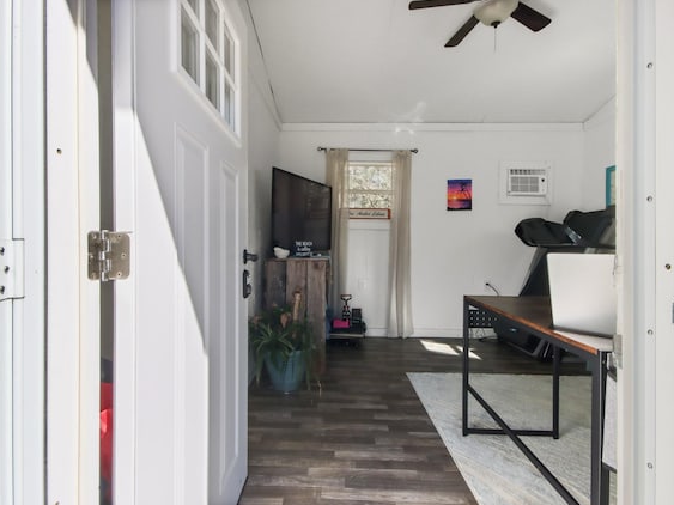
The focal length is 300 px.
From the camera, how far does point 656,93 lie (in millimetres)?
578

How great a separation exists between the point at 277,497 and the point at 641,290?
151 cm

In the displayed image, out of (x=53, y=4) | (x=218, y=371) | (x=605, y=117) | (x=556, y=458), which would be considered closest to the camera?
(x=53, y=4)

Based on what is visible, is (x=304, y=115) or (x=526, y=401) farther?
(x=304, y=115)

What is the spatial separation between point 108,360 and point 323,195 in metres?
2.82

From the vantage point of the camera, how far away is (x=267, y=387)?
2.32 meters

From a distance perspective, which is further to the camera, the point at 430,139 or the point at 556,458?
the point at 430,139

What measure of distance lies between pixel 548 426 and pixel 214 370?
6.69 feet

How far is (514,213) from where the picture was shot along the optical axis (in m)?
3.83

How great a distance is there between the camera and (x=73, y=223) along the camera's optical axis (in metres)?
0.54

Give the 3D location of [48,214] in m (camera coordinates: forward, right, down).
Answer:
(0.49, -0.49, -0.06)

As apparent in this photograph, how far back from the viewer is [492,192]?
12.6ft

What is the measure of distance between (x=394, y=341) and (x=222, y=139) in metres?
3.09

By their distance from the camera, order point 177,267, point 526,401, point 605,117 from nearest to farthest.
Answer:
point 177,267 → point 526,401 → point 605,117

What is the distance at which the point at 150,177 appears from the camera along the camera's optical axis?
67 cm

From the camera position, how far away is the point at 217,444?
103 cm

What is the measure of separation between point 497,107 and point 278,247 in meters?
3.01

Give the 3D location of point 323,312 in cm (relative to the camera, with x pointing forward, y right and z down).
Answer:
(253, -12, 52)

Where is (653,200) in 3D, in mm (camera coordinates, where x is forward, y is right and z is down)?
(577, 599, -99)

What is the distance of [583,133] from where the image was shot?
12.5 feet

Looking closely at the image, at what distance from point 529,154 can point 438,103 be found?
1451 mm

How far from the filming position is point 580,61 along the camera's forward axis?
2.78 m

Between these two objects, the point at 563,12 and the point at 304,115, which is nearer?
the point at 563,12
